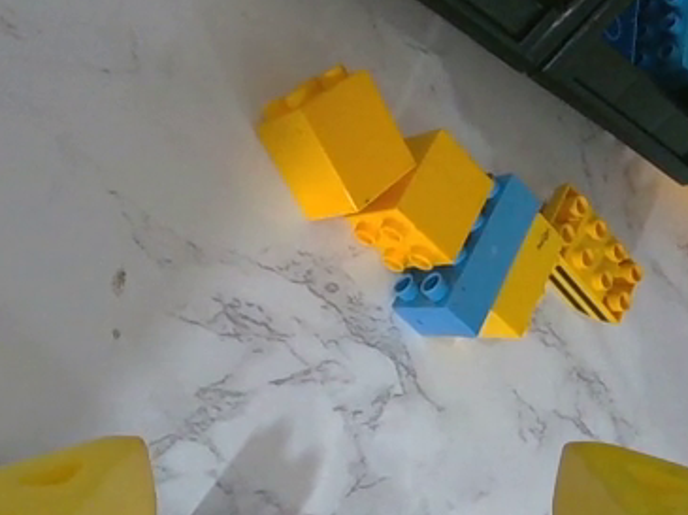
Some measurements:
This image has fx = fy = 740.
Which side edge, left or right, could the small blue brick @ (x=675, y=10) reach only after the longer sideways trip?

left

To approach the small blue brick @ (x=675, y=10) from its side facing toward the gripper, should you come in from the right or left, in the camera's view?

left

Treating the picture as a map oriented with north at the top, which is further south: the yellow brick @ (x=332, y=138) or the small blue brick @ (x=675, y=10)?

the yellow brick

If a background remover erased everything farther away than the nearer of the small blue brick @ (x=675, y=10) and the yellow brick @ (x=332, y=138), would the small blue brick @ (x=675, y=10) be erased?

yes

